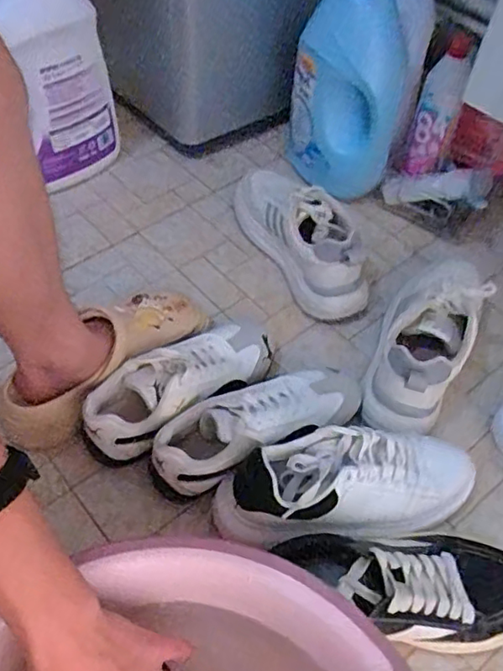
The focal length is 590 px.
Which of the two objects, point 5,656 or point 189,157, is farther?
point 189,157

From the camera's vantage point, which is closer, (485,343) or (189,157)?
(485,343)

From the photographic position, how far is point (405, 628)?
51.0 cm

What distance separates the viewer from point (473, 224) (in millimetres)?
916

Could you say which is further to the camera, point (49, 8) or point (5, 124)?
point (49, 8)

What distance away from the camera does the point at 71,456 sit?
0.663 meters

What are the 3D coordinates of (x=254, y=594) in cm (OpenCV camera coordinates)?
(0.3, 20.8, 46.8)

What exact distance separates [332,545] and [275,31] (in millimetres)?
705

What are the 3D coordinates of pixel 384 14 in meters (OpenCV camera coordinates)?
(0.178, -0.433, 0.841)

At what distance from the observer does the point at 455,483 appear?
2.118 ft

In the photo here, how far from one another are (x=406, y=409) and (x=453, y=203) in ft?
1.211

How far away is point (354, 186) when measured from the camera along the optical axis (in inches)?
38.02

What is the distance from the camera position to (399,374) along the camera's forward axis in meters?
0.665

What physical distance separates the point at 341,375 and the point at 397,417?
0.082m

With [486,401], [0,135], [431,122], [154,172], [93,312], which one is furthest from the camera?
[154,172]

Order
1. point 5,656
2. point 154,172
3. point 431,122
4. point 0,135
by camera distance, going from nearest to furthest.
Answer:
point 0,135, point 5,656, point 431,122, point 154,172

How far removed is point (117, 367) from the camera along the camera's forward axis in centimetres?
66.2

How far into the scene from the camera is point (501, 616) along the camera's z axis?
0.541 metres

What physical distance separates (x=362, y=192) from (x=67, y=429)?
59.1cm

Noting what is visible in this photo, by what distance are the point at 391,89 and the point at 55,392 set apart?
635mm

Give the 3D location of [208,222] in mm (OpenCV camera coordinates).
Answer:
(-68, -175, 931)

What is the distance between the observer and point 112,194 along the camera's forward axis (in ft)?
3.205

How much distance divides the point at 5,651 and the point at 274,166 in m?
0.802
